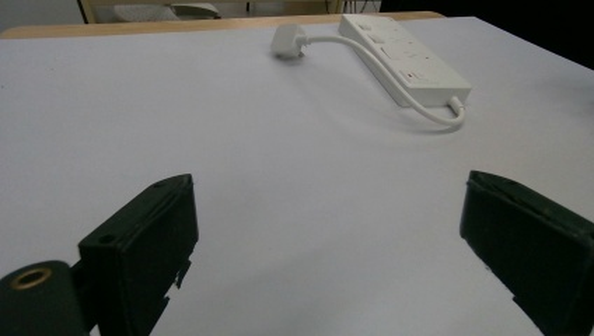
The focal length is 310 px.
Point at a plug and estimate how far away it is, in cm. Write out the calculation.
Location: (289, 38)
Edges: (288, 24), (288, 56)
Apparent size = 56 − 24 = 32 px
Actual size ≈ 3.9 cm
Depth = focal length × actual size / apparent size = 310 × 3.9 / 32 = 37.8 cm
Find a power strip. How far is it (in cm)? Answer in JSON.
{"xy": [426, 76], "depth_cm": 33.6}
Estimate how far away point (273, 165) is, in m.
0.24
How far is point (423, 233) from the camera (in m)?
0.21
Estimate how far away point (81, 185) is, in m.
0.20
